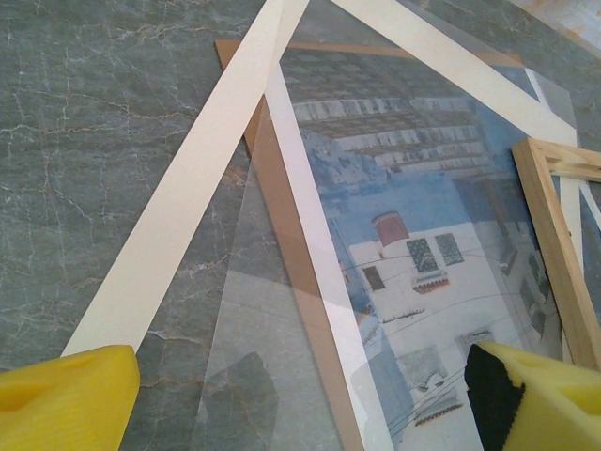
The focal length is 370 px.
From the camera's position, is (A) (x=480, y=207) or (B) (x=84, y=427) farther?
(A) (x=480, y=207)

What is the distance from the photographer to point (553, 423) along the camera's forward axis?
0.062m

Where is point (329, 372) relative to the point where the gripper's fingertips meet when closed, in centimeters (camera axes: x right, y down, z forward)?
(1.5, 3.7, 8.7)

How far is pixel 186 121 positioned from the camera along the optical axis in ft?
0.635

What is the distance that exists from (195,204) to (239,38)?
115mm

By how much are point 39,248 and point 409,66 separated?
272 millimetres

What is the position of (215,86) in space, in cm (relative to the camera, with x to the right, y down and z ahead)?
(-4.5, -7.9, 20.8)

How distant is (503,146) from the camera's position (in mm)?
302

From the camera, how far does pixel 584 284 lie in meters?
0.260

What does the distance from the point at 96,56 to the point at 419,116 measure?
0.688 feet

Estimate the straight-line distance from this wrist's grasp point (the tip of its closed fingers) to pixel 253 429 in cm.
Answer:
8.7

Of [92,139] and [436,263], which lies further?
[436,263]

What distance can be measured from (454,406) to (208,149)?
19.4 cm

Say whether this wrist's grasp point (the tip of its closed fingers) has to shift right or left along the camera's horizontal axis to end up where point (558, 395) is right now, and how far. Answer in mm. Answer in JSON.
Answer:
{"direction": "right", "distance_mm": 45}

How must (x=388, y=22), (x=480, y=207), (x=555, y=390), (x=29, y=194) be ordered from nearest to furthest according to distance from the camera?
(x=555, y=390)
(x=29, y=194)
(x=480, y=207)
(x=388, y=22)

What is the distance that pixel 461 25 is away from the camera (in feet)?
1.106

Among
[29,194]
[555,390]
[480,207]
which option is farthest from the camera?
[480,207]

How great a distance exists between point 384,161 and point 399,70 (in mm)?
86

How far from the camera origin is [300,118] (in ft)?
0.738

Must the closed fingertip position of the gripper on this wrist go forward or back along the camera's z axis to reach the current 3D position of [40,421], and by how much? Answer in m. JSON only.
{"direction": "back", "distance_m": 0.032}

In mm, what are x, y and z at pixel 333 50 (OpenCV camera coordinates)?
(26, -123, 257)

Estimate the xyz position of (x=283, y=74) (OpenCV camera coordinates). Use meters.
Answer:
(-0.008, -0.095, 0.231)

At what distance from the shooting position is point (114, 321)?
151mm

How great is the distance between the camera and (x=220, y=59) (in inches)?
8.44

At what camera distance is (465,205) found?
260 millimetres

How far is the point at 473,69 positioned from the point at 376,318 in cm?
25.0
